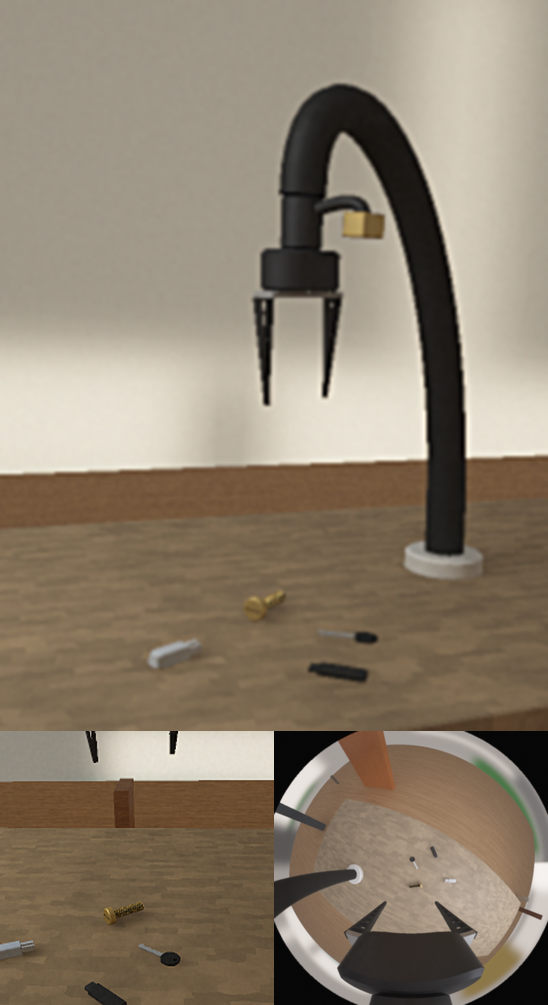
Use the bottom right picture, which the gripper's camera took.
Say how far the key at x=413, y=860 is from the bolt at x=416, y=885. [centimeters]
Approximately 10.0 cm
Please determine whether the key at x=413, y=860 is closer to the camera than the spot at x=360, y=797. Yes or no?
Yes
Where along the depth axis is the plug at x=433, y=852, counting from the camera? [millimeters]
Approximately 360 mm
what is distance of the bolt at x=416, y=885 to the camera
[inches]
Approximately 14.0 in
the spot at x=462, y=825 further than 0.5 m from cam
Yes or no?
Yes
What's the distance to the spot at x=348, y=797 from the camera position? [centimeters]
Approximately 118.5 cm
